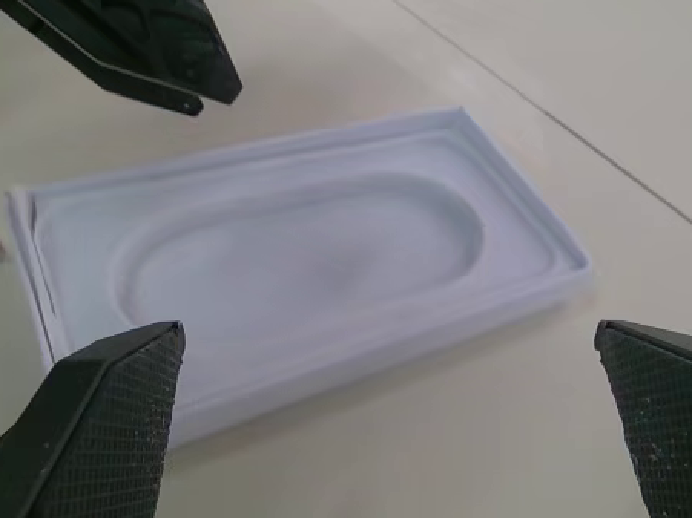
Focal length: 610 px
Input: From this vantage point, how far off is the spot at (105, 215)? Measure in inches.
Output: 7.9 inches.
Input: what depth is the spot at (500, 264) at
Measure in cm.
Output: 21.8 centimetres.
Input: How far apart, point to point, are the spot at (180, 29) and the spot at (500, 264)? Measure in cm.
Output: 13.7 centimetres.
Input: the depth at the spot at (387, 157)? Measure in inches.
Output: 9.7 inches.
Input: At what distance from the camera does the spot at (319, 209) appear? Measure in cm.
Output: 22.5 centimetres.
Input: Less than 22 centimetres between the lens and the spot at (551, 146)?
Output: Nope.
